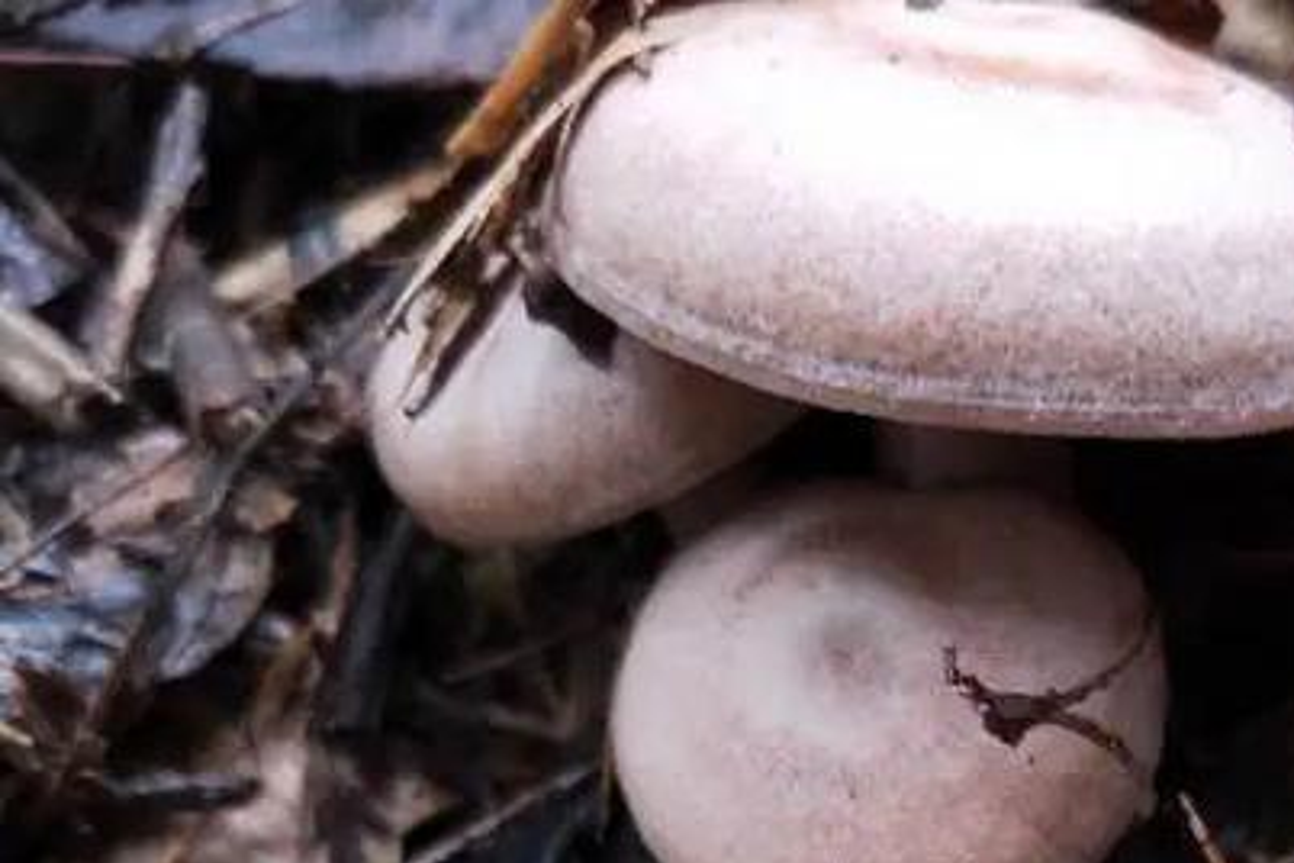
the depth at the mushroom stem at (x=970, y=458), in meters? 0.247 m
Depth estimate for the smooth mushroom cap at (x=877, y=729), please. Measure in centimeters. 23.4 cm
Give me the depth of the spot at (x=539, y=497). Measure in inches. 9.7 in
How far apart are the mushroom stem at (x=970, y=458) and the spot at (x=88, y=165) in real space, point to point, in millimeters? 93 mm
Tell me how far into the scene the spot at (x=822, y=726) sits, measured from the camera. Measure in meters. 0.235 m
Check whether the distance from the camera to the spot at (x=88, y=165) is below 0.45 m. yep
